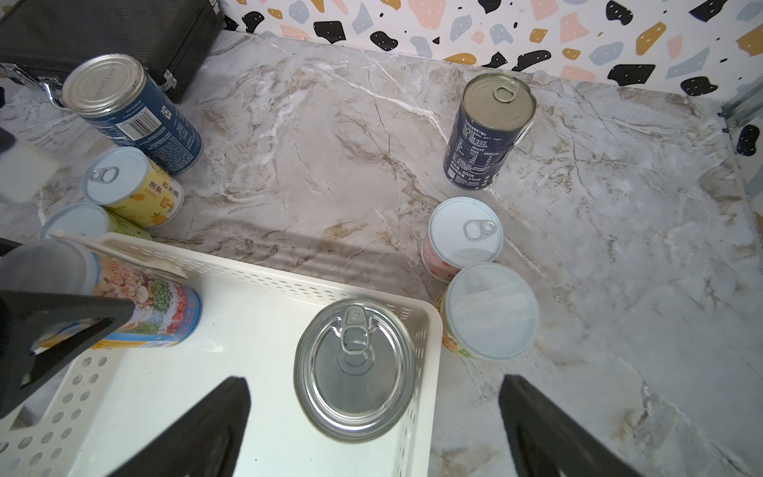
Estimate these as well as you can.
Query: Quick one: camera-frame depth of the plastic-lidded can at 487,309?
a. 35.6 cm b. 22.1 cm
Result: b
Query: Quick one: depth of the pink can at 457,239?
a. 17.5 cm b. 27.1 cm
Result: b
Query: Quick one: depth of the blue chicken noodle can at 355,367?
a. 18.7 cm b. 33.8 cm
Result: a
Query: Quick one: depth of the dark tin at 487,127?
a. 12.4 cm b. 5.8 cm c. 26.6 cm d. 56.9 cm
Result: c
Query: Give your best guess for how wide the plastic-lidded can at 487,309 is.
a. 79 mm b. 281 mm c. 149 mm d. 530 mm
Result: a
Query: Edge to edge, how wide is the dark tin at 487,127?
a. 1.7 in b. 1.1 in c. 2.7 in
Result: c
